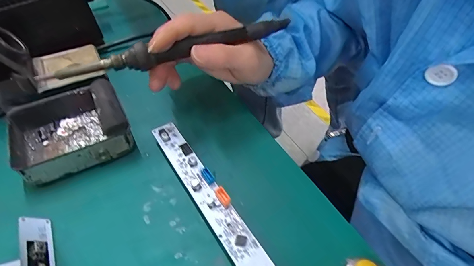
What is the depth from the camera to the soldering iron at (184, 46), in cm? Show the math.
Edges: (54, 73), (268, 36)
Physical size across the view ~ 18.1 cm
Apparent size = sqrt((268 - 54)**2 + (73 - 36)**2) = 217 px
Focal length ~ 320 px
Distance from the camera = focal length * physical size / apparent size = 320 * 18.1 / 217 = 26.7 cm
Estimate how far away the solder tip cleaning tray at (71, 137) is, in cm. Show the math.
Edges: (9, 160), (128, 119)
Physical size across the view ~ 11.2 cm
Apparent size = sqrt((128 - 9)**2 + (160 - 119)**2) = 126 px
Distance from the camera = focal length * physical size / apparent size = 320 * 11.2 / 126 = 28.4 cm
